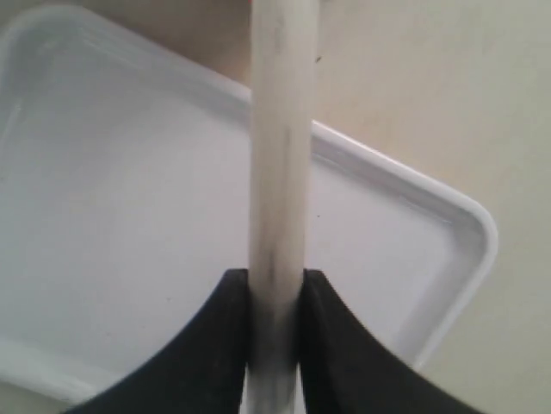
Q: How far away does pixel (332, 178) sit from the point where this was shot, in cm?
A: Roughly 21.0 cm.
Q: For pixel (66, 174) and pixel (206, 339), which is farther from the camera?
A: The farther one is pixel (66, 174).
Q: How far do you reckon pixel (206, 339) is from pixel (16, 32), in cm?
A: roughly 16.5 cm
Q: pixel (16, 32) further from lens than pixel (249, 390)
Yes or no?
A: yes
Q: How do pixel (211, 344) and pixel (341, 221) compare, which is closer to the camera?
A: Pixel (211, 344), it seems.
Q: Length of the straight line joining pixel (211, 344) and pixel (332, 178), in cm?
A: ~14.2 cm
